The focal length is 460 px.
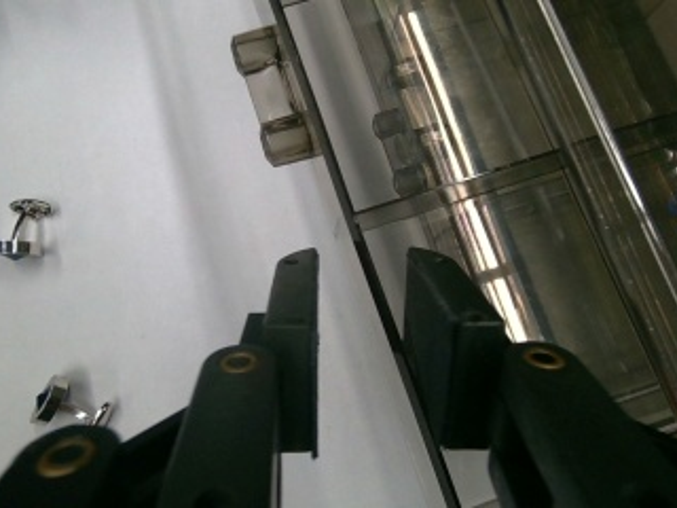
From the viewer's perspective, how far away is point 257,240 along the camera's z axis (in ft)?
0.632

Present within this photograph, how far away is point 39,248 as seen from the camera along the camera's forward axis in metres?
0.181

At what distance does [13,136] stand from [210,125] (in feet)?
0.285

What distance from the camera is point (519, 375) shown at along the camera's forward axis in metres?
0.068

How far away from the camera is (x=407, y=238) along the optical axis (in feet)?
0.636

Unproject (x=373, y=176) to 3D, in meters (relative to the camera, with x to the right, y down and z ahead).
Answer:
(0.015, -0.033, 0.199)

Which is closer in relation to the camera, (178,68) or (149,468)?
(149,468)

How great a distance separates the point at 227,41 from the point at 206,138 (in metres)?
0.050

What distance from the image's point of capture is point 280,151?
0.109 m

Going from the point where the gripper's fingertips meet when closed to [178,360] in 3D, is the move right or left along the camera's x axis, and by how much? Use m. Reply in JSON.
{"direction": "left", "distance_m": 0.069}

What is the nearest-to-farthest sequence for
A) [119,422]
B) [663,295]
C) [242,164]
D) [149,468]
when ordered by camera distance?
[149,468]
[663,295]
[119,422]
[242,164]

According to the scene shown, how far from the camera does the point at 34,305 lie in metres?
0.183

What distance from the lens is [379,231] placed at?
19.4 centimetres

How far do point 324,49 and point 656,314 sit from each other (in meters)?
0.175

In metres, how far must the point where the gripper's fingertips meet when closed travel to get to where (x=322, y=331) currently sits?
0.078

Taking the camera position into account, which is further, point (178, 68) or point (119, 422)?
point (178, 68)

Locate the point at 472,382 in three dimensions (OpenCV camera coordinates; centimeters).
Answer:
(2.2, 2.1, 7.7)

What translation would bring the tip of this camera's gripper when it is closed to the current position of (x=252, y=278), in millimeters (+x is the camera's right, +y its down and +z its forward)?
(-40, 4, 76)

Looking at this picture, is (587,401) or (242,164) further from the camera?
(242,164)

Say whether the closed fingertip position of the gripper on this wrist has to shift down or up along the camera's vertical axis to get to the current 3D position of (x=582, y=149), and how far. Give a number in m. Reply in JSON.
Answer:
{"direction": "up", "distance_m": 0.028}

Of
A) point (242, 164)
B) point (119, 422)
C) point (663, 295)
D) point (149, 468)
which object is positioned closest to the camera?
point (149, 468)

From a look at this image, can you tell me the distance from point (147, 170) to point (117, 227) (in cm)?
2.8

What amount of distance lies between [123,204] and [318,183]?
0.275 feet

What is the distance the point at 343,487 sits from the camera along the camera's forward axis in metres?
0.175

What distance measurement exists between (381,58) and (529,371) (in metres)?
0.171

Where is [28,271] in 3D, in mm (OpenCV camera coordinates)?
(-128, 7, 185)

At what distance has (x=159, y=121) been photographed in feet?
0.662
